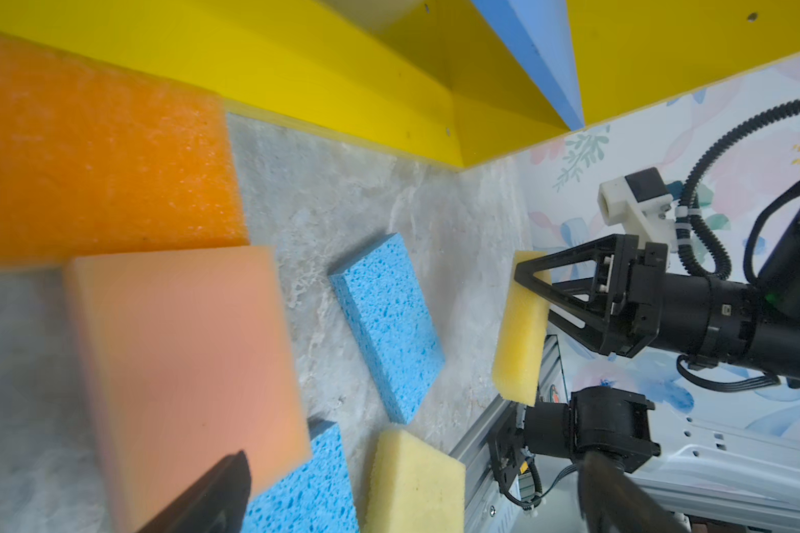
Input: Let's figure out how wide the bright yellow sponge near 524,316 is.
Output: 36 mm
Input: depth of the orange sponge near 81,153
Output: 119 mm
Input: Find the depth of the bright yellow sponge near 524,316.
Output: 284 mm
